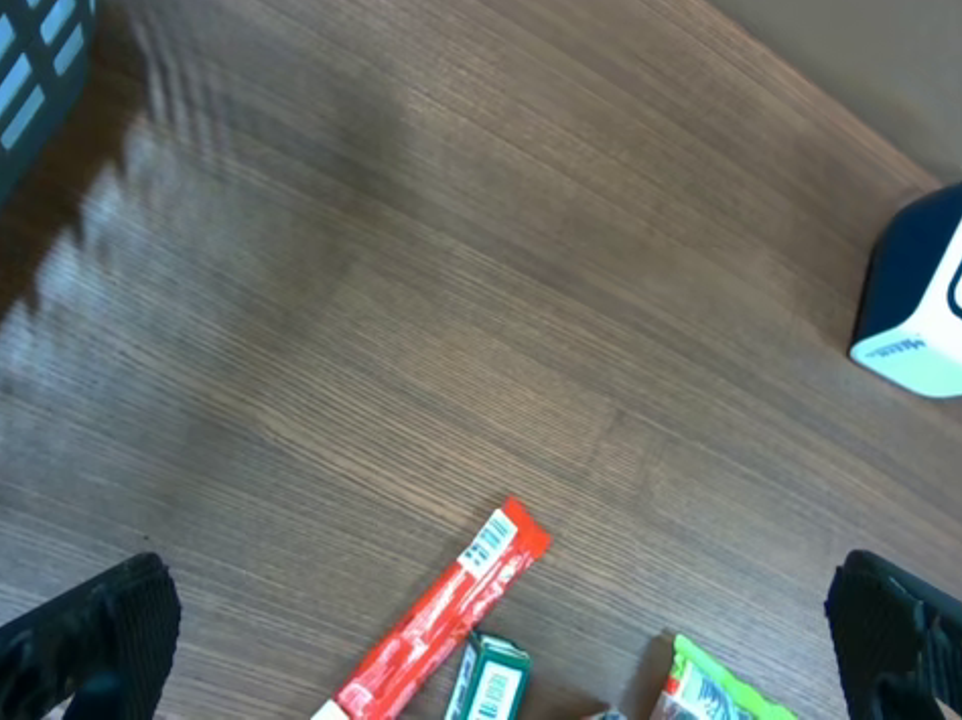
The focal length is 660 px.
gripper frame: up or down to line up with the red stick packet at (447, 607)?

down

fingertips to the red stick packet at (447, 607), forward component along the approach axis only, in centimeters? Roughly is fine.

16

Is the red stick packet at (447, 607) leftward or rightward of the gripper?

left

